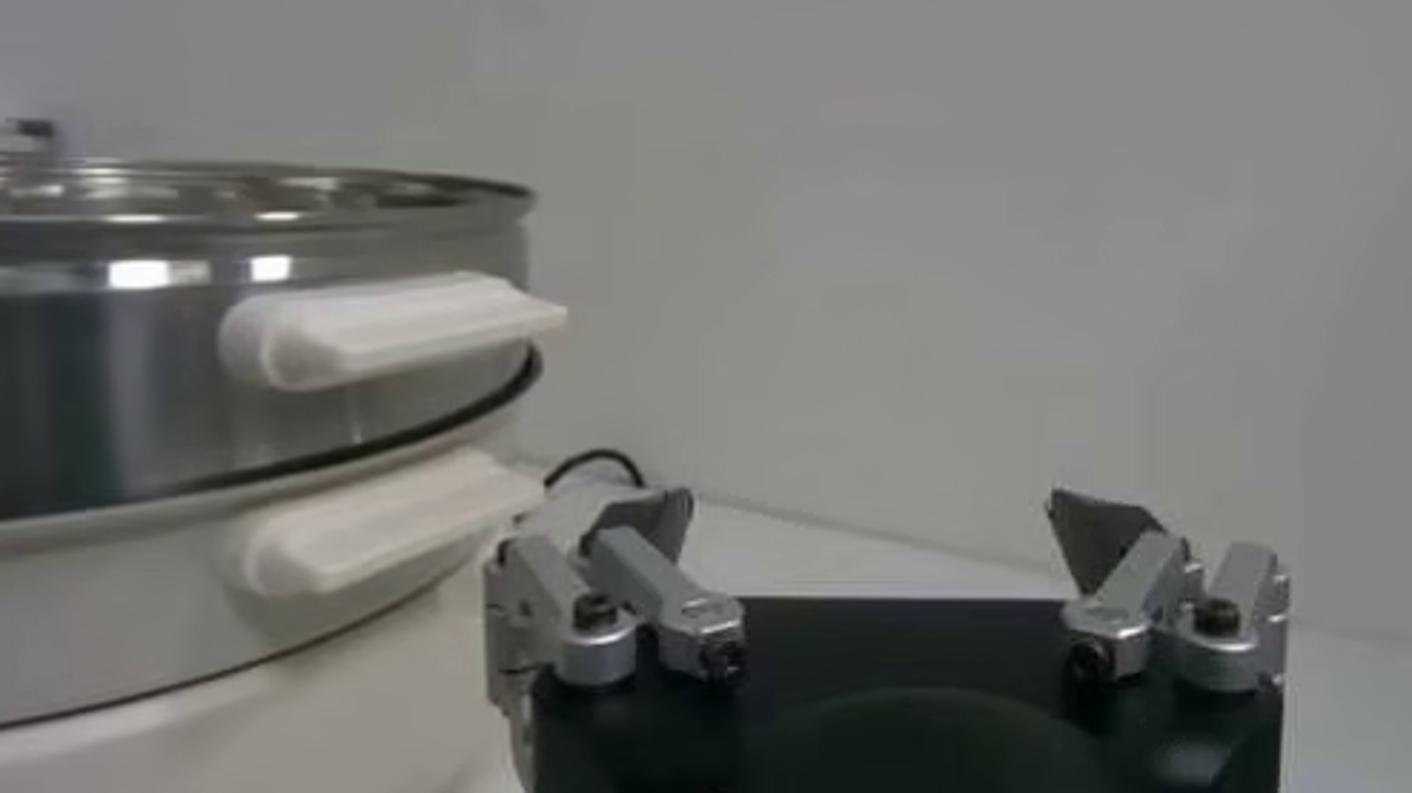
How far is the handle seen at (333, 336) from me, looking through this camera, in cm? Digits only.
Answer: 23.8
